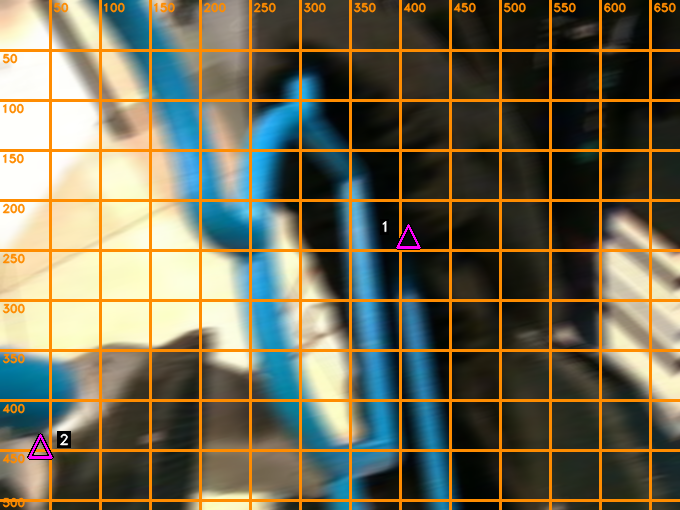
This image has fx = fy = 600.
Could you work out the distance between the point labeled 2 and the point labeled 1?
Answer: Close to 8.5 inches.
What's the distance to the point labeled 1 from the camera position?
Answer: It's about 7.6 inches away.
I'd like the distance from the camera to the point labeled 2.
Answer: The depth is 11.2 inches.
